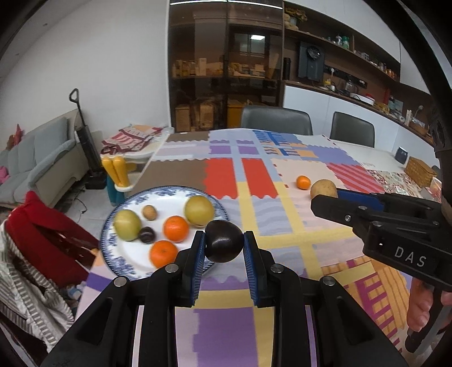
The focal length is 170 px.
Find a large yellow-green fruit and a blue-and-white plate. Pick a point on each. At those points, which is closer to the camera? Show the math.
Large yellow-green fruit: at (198, 211), depth ≈ 25.4 cm
Blue-and-white plate: at (127, 259), depth ≈ 21.2 cm
Comparison: 21.2 < 25.4
Closer: blue-and-white plate
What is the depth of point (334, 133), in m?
0.853
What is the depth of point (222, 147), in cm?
55.0
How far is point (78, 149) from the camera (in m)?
1.357
